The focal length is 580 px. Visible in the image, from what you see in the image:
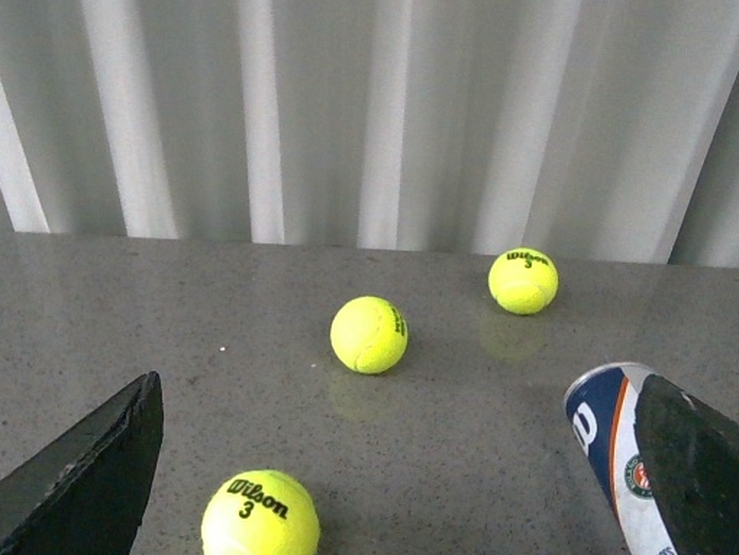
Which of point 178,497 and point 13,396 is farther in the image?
point 13,396

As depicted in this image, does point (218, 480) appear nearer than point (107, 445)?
No

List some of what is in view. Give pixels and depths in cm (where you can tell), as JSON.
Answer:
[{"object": "ball", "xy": [261, 531], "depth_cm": 31.0}, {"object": "can", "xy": [625, 464]}]

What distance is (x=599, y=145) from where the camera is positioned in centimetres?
67.3

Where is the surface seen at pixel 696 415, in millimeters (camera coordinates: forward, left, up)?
(89, -49, -21)

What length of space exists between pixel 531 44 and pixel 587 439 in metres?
0.413

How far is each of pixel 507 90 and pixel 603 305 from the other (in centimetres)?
25.7

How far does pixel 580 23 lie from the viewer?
579mm

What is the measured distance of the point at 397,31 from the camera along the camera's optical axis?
57.7 centimetres

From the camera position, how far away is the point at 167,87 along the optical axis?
24.13 inches

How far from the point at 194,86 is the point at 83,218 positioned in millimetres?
238

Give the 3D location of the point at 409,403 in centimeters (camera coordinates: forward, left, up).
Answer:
(48.8, -3.3, -10.6)

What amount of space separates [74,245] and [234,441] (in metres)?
0.373

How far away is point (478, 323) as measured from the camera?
0.597 m

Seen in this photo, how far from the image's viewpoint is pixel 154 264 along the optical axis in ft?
2.112

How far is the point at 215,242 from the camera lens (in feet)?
2.295

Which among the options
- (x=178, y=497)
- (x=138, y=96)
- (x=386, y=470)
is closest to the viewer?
(x=178, y=497)

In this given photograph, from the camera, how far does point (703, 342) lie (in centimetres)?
60.5
